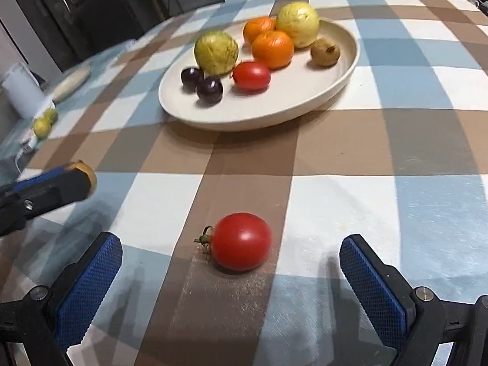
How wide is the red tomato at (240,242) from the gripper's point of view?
About 2.9 cm.
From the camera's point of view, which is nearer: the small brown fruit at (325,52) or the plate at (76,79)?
The nearer one is the small brown fruit.
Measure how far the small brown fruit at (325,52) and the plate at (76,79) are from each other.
They're about 89.7 cm apart.
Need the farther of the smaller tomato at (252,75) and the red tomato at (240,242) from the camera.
Looks like the smaller tomato.
